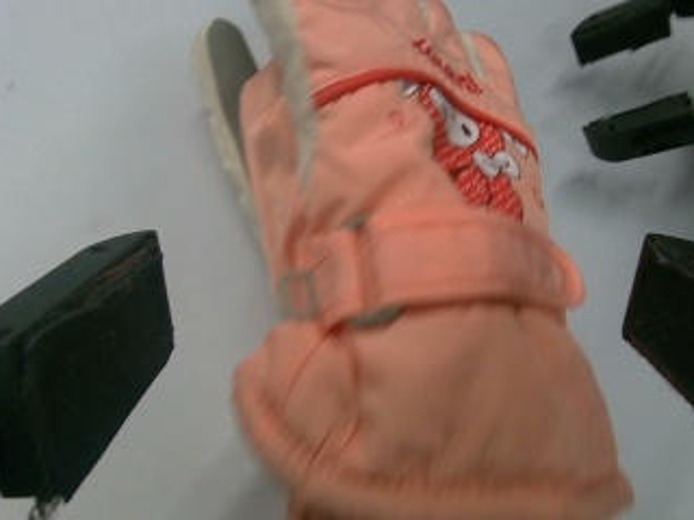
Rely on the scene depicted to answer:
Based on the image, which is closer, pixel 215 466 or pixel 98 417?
pixel 98 417

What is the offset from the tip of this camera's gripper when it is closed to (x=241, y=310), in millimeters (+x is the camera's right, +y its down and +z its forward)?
(-57, 18, 80)

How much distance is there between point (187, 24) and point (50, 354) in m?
0.221

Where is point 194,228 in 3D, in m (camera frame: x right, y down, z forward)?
(-0.064, -0.013, 0.202)

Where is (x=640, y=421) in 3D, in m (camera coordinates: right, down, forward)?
(0.121, 0.066, 0.187)

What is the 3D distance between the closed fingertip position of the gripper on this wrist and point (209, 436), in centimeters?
11.0

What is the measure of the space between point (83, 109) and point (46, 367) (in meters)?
0.192

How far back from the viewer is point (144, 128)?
0.216m

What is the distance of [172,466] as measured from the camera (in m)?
0.169

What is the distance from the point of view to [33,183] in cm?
20.3

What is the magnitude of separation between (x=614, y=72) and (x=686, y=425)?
184 mm

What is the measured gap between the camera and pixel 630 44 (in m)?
0.217

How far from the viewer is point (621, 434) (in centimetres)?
18.4

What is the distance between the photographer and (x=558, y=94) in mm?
242

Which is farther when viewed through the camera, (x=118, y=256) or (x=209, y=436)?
(x=209, y=436)

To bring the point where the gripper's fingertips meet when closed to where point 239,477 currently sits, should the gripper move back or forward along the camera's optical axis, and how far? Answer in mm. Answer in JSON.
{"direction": "forward", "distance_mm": 59}

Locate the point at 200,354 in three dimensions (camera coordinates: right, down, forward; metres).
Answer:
(-0.056, 0.036, 0.184)

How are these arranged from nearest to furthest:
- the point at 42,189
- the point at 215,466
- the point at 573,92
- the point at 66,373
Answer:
the point at 66,373, the point at 215,466, the point at 42,189, the point at 573,92

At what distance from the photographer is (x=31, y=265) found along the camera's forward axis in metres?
0.190

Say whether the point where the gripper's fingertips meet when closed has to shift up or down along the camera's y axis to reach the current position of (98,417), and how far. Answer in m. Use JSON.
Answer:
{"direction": "down", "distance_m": 0.022}

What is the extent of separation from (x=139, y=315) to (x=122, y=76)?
183mm

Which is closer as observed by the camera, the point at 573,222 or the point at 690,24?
the point at 573,222

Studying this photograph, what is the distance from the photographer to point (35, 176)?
20.4cm

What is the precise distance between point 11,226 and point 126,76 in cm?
8.5

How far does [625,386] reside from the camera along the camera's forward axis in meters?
0.192

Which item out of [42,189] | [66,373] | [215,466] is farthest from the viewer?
[42,189]
